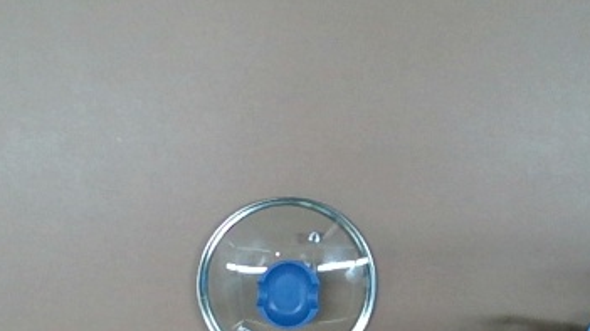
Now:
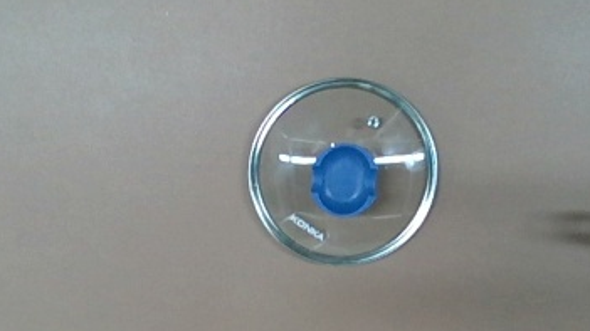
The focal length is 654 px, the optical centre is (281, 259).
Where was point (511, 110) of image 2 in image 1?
[441, 224]
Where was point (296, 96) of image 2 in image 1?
[242, 214]
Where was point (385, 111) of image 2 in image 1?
[326, 227]
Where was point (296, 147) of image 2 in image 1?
[243, 256]
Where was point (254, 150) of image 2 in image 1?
[202, 265]
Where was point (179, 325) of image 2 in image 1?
out of view
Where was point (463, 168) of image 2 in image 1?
[399, 278]
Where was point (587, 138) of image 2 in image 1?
[510, 249]
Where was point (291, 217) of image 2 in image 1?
[239, 327]
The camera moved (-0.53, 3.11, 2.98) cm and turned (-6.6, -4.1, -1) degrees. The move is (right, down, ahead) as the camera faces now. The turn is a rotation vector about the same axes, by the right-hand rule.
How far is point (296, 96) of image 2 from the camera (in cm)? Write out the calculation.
Same point in image 1: (242, 214)
Lens distortion: small
Without the rotation = (242, 214) rotated by (6.6, 4.1, 1) degrees = (290, 137)
Shift in y = 137 - 96 = 41 px
Pixels from centre = 137 - 259 = -122 px
Depth = (focal length * move down - pixels from centre * move ahead) / shift = (654 * 3.11 - (-122) * 2.98) / 41 = (2033.94 - (-363.56)) / 41 = 2397.5 / 41 = 58.5 cm
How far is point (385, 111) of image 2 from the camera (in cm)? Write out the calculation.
Same point in image 1: (326, 227)
Lens distortion: small
Without the rotation = (326, 227) rotated by (6.6, 4.1, 1) degrees = (375, 151)
Shift in y = 151 - 111 = 40 px
Pixels from centre = 151 - 259 = -108 px
Depth = (focal length * move down - pixels from centre * move ahead) / shift = (654 * 3.11 - (-108) * 2.98) / 40 = (2033.94 - (-321.84)) / 40 = 2355.78 / 40 = 58.9 cm
